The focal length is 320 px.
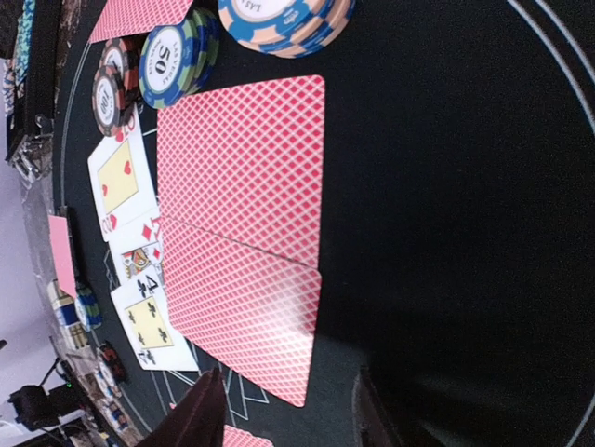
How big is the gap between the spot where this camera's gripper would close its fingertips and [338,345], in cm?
2.1

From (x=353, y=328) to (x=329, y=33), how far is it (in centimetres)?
8.7

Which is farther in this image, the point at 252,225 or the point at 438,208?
the point at 252,225

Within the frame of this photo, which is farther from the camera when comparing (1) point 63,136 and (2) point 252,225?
(1) point 63,136

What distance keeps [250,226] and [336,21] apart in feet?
0.238

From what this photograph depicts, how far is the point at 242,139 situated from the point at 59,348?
2.325 ft

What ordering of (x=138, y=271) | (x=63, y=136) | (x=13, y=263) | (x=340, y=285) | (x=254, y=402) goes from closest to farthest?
1. (x=340, y=285)
2. (x=254, y=402)
3. (x=138, y=271)
4. (x=63, y=136)
5. (x=13, y=263)

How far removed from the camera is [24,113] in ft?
0.796

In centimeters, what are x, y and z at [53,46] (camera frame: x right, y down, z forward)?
(-25.8, -19.5, 24.5)

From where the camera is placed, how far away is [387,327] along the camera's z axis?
88 mm

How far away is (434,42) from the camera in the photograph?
0.065m

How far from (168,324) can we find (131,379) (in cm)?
12.9

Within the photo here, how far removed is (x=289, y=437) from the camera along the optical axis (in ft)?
0.406

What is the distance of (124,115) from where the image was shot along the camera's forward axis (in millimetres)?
141

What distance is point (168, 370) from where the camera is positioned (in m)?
0.181

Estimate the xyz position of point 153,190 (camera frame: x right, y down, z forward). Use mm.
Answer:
(-67, -17, 148)

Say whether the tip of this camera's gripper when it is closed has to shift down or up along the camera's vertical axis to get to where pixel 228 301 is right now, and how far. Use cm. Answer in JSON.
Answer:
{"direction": "up", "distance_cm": 2.0}

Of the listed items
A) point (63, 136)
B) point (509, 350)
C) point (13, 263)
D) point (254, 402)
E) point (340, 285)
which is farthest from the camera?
point (13, 263)

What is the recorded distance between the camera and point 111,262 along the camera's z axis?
0.202 metres

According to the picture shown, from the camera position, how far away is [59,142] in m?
0.250

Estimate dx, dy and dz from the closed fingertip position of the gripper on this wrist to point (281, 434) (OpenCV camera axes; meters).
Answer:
(-0.004, 0.046, 0.033)

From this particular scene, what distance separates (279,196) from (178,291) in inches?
3.20

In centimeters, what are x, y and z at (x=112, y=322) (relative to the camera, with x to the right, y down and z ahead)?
(-14.8, 8.2, 23.0)

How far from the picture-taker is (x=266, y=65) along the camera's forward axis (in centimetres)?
9.6

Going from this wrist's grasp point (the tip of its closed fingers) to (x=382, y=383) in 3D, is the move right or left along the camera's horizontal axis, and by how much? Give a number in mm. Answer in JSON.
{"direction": "right", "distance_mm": 30}

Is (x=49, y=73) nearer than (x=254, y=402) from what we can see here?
No

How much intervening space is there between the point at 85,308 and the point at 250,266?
21.4cm
